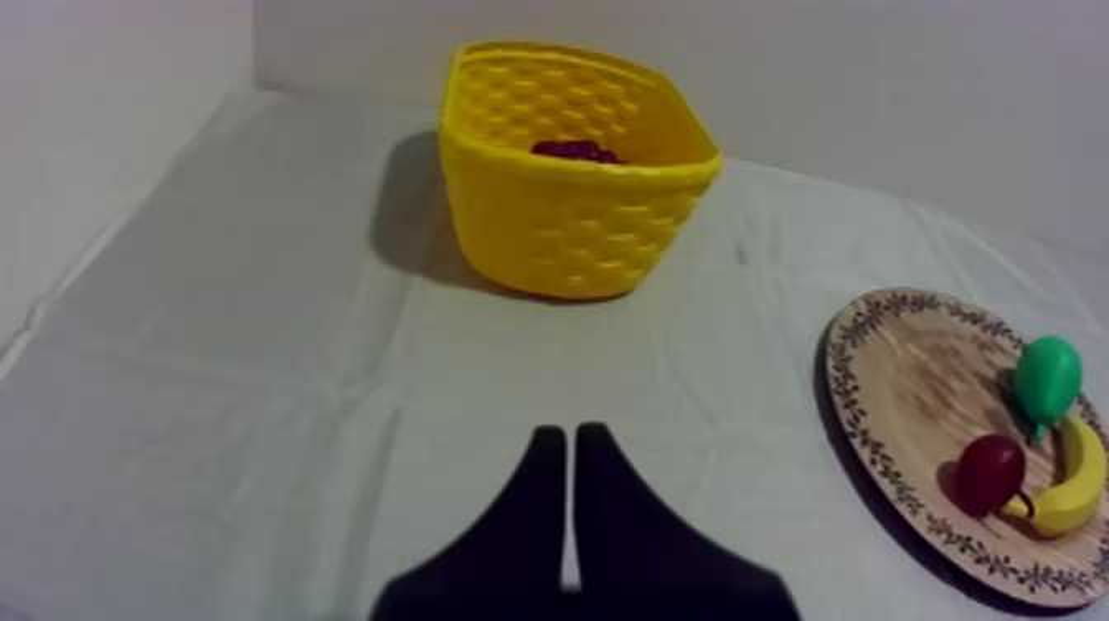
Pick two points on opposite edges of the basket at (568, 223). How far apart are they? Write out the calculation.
Real size ≈ 17.0 cm
Opposite edges: (440, 152), (701, 195)
Size in the image = √((701 - 440)² + (195 - 152)²) = 265 px
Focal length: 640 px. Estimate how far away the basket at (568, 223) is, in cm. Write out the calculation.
Distance from the camera = focal length × real size / size in the image = 640 × 17.0 / 265 = 41.1 cm
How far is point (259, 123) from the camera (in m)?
0.59
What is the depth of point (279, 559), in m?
0.27
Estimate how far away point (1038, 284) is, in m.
0.63
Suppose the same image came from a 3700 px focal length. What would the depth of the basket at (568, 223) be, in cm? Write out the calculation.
Distance from the camera = focal length × real size / size in the image = 3700 × 17.0 / 265 = 237.4 cm
